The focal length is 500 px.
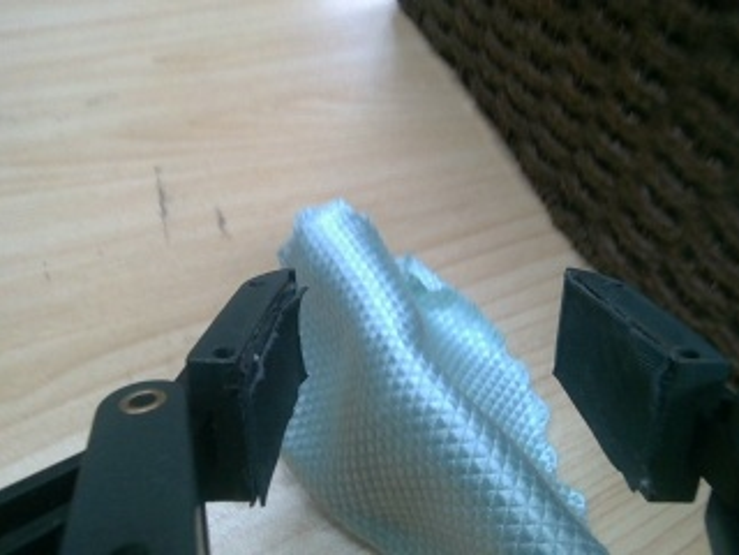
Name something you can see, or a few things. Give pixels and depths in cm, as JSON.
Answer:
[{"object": "cloth", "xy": [407, 391], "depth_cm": 10.2}]

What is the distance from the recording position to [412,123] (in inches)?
9.40

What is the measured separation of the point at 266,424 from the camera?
7.7cm

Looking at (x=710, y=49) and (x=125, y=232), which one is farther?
(x=125, y=232)

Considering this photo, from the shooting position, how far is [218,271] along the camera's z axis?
184 millimetres

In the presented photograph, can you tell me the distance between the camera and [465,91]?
0.828 ft

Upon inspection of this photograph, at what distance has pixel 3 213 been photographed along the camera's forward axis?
0.194 m

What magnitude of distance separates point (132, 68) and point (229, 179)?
95 mm

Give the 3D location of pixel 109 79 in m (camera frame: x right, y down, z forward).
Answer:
(-0.127, -0.096, 0.245)

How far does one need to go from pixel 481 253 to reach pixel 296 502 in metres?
0.112

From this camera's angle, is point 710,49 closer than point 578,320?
No

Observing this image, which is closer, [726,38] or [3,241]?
[726,38]

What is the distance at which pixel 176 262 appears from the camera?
186 mm

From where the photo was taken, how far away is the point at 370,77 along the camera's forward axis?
0.848 ft

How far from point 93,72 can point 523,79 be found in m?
0.205

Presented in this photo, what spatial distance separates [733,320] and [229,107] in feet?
0.721

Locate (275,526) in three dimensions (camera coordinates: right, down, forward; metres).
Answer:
(-0.026, 0.068, 0.138)

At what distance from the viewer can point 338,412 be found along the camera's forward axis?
0.114m
